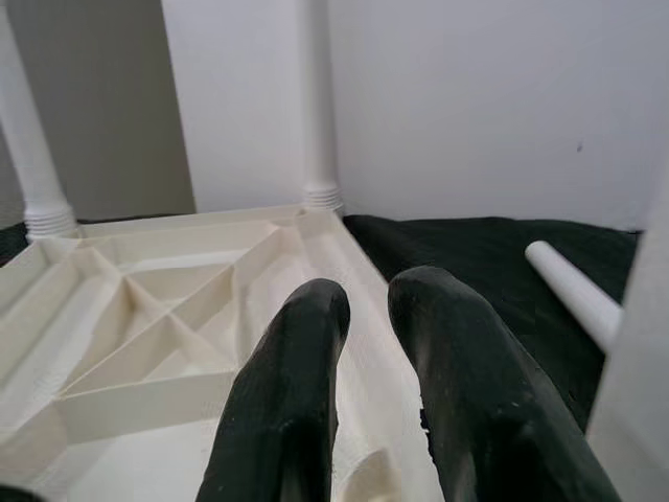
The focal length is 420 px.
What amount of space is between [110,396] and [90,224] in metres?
0.328

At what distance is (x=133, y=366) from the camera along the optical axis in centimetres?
30.0

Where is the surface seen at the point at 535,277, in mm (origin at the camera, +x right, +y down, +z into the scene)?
(236, 38, 498)

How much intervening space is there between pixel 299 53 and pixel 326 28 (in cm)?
4.2

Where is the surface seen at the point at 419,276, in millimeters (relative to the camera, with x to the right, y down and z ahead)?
(18, 7, 91)

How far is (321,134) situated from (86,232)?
1.037 feet

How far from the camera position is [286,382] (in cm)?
6.3

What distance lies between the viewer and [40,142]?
51.7 centimetres

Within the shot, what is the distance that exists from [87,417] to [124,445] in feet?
0.107

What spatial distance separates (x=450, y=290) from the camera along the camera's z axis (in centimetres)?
8.1

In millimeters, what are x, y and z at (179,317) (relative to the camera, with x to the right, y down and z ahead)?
(-129, 60, 351)

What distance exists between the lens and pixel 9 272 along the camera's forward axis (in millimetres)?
445

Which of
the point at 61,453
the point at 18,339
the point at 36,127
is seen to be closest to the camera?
the point at 61,453

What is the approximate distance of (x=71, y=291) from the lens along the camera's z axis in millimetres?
424

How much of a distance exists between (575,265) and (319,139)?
1.150 ft

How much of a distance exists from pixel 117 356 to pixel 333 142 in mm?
372

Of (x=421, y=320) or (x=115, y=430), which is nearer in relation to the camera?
(x=421, y=320)

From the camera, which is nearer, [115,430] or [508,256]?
[115,430]

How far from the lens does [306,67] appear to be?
50.3 cm

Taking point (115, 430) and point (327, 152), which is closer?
point (115, 430)

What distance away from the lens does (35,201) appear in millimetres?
512

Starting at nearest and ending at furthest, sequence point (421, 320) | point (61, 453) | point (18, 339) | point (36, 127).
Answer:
point (421, 320), point (61, 453), point (18, 339), point (36, 127)

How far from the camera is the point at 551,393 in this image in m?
0.063
